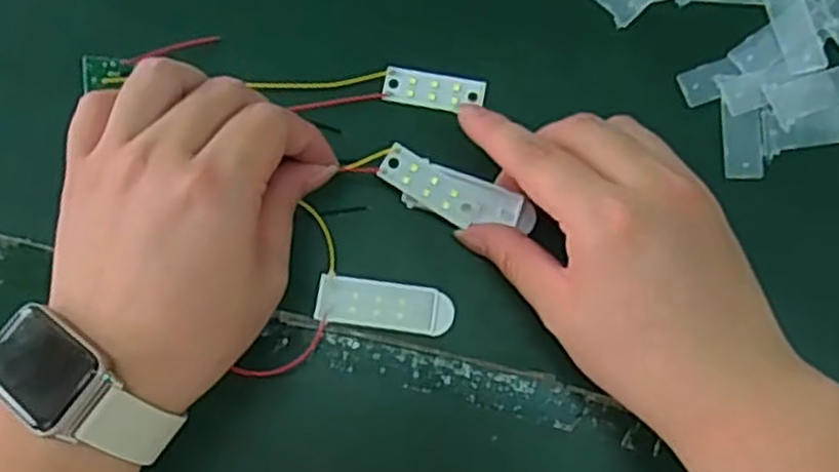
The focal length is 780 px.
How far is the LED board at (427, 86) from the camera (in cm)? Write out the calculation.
Edge pixels: (383, 82), (484, 100)
Physical size ≈ 4.7 cm
Size in pixels = sqrt((484 - 383)^2 + (100 - 82)^2) = 103 px
Distance = focal length * physical size / size in pixels = 780 * 4.7 / 103 = 35.6 cm
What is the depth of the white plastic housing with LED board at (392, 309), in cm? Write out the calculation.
Edge pixels: (317, 296), (454, 315)
Physical size ≈ 6.0 cm
Size in pixels = sqrt((454 - 317)^2 + (315 - 296)^2) = 138 px
Distance = focal length * physical size / size in pixels = 780 * 6.0 / 138 = 33.9 cm
